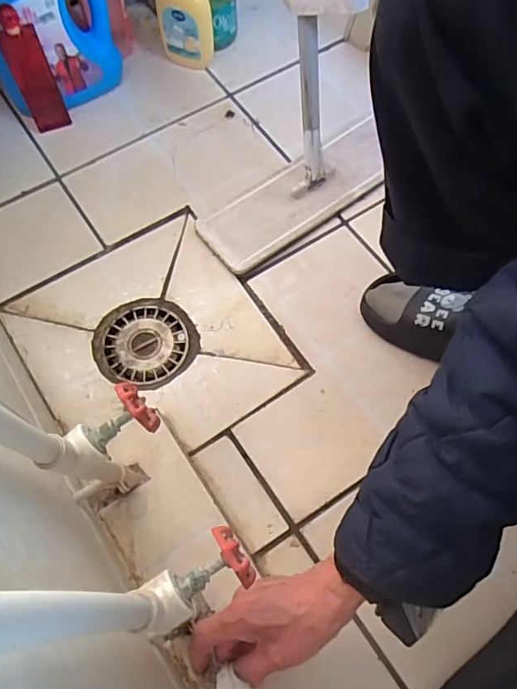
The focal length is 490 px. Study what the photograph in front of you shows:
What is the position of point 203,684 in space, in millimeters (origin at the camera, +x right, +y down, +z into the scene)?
(-47, 293, 389)

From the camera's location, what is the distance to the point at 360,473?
0.55m

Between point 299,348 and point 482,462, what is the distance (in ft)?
1.12

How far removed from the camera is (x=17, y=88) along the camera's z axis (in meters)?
0.74

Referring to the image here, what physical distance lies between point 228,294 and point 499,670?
513 millimetres

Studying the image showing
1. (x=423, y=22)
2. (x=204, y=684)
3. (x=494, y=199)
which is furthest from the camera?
(x=204, y=684)

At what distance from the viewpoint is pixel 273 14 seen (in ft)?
2.94

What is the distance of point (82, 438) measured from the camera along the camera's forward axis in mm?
380

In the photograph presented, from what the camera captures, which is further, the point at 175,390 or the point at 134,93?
the point at 134,93

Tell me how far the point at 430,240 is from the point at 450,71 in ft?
0.46

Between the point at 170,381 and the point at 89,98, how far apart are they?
482mm

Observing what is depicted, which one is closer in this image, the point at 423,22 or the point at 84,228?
the point at 423,22

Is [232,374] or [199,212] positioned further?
[199,212]

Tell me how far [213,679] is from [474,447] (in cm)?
29.4

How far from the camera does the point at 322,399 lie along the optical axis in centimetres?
59.2

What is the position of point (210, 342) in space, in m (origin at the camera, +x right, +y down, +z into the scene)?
(-0.063, 0.001, 0.634)

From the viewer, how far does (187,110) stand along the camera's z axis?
0.80 m

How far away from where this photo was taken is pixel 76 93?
2.542ft

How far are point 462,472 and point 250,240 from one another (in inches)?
17.92

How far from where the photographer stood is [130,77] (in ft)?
2.70

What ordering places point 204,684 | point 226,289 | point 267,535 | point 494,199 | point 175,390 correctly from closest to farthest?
point 494,199 < point 204,684 < point 267,535 < point 175,390 < point 226,289

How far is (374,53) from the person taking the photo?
34.6 centimetres

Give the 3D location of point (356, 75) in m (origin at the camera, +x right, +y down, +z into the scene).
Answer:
(0.156, -0.425, 0.840)
